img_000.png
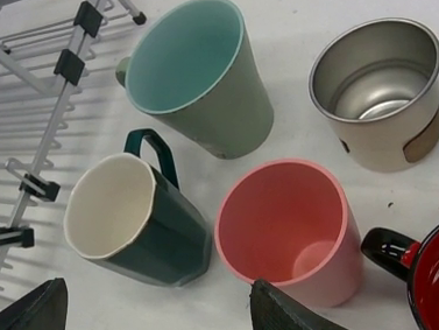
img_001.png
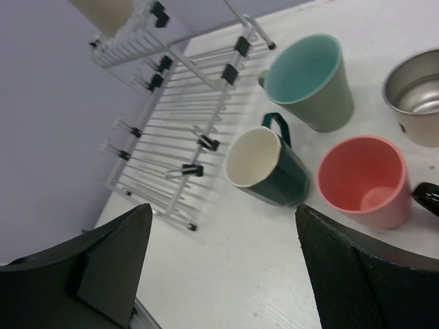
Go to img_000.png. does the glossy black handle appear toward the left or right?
left
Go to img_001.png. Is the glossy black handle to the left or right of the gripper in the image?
right
